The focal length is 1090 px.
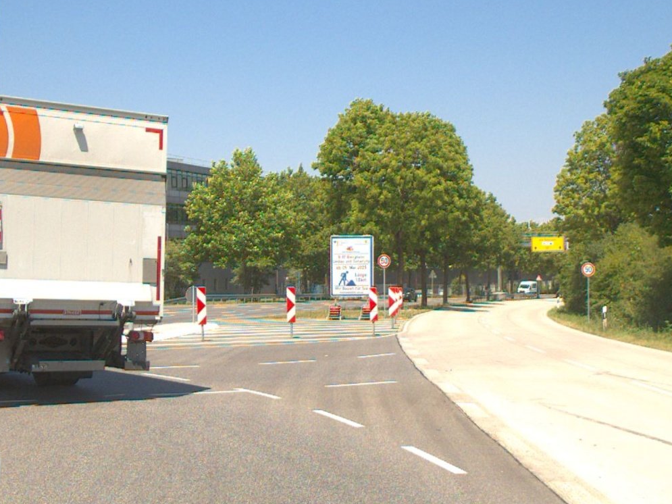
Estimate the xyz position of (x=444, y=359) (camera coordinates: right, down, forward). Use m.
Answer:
(2.26, 2.14, 22.96)

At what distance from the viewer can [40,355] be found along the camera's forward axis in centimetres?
1341

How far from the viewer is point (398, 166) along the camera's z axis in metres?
70.0

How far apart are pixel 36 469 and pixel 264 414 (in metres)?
4.35

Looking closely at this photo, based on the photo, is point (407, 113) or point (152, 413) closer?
point (152, 413)

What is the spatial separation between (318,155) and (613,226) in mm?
20069

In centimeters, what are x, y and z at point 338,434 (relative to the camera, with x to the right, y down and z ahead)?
(2, 175, 1095)

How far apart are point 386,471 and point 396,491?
90 cm

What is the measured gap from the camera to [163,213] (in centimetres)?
1376

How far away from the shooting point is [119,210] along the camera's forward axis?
13.4 metres

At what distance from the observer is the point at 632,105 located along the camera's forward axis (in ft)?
132

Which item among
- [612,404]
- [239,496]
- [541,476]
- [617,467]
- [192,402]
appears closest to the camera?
[239,496]

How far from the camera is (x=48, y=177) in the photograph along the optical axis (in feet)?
42.4

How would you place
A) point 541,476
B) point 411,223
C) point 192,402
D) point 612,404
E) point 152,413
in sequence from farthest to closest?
point 411,223 > point 612,404 > point 192,402 > point 152,413 > point 541,476

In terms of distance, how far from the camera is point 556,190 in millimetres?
69192

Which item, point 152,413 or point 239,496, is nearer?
point 239,496

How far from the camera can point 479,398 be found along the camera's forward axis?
49.2ft

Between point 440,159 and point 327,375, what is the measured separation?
53404 millimetres

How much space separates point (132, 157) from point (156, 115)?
0.62 meters

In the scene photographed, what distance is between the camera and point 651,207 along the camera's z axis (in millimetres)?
42900

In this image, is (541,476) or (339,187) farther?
(339,187)

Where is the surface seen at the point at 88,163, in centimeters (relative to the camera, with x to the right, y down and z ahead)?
(-303, -103, 1322)

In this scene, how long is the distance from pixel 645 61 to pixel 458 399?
98.6ft
